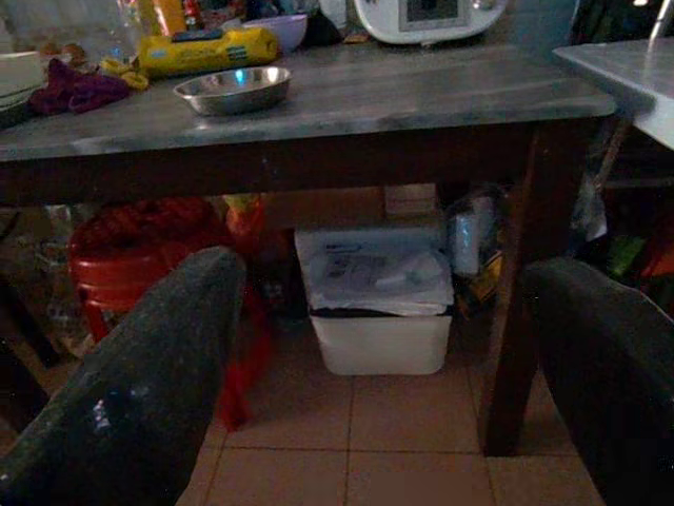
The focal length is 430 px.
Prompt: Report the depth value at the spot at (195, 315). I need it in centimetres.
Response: Roughly 7.4 centimetres

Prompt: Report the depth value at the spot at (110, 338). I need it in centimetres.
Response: Roughly 6.6 centimetres

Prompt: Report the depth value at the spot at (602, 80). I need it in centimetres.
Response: Roughly 53.1 centimetres

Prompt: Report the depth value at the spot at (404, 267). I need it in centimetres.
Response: Roughly 95.7 centimetres

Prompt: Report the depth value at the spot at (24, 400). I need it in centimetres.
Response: Roughly 91.2 centimetres

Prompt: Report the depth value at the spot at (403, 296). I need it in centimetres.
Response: Roughly 90.3 centimetres

